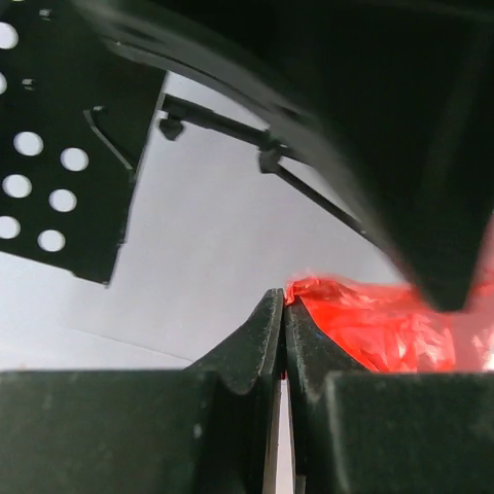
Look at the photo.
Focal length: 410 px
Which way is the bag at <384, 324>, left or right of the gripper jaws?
right
